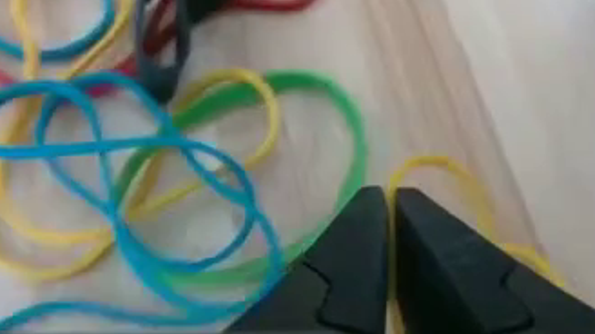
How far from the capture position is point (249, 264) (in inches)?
5.55

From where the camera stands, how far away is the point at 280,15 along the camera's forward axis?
0.538 feet

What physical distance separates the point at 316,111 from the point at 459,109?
4.0 cm

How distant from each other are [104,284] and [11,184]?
0.033 meters

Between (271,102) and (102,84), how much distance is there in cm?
4.3

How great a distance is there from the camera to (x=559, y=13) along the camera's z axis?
174 millimetres

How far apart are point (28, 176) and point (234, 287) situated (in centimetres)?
5.5

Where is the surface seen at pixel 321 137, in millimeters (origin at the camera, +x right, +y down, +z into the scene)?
(7, -8, 154)

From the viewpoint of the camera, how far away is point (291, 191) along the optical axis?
148 millimetres

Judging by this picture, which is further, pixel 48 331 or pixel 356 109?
pixel 356 109

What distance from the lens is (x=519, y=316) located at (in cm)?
6.1

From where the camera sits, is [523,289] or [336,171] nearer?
[523,289]

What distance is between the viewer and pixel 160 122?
0.146 metres

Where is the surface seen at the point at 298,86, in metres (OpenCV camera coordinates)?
(0.000, -0.022, 0.157)

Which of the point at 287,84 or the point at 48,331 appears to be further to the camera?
the point at 287,84

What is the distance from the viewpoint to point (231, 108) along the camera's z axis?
15.3 centimetres

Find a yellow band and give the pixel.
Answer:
(450, 187)

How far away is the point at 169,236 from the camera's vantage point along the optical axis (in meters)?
0.141
